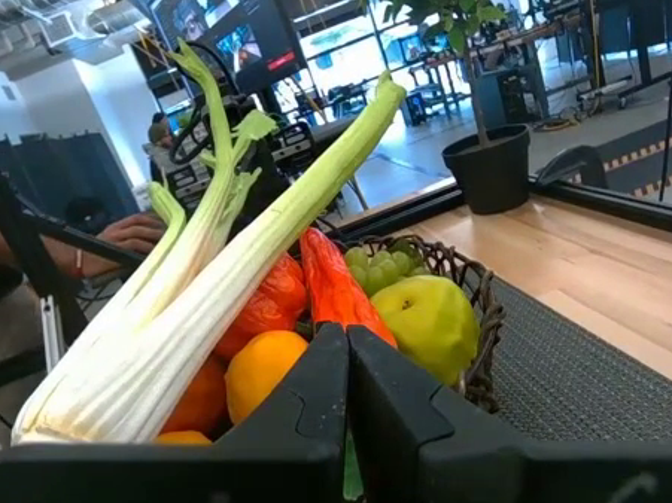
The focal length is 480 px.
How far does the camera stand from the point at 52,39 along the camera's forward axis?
4.413 meters

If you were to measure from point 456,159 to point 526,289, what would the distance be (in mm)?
279

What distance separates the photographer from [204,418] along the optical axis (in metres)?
0.266

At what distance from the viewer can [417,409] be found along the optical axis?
6.7 cm

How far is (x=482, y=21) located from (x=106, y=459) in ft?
2.366

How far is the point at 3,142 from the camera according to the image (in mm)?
4275

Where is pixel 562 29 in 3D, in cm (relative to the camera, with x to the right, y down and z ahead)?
(214.1, -211.4, 476.5)

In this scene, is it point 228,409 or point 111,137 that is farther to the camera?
point 111,137

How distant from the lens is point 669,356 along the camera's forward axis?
0.342 metres

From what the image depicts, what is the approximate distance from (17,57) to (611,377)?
570.0cm

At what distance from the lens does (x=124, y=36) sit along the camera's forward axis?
482.6cm

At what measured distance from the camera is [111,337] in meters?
0.206

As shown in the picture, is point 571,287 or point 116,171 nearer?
point 571,287

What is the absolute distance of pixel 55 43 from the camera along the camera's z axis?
174.48 inches

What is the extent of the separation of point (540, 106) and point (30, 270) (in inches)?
190.85

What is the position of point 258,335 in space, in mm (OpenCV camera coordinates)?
(-44, 47, 266)

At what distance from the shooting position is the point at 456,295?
0.283 metres

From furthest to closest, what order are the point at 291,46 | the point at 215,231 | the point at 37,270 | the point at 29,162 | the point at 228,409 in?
the point at 29,162, the point at 291,46, the point at 37,270, the point at 215,231, the point at 228,409

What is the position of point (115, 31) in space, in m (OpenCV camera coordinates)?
(-2.197, -2.186, 4.678)

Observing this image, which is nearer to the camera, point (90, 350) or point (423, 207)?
point (90, 350)

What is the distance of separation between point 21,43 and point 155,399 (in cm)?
552.1

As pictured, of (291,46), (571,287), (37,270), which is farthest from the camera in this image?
(291,46)

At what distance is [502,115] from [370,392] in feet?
17.534
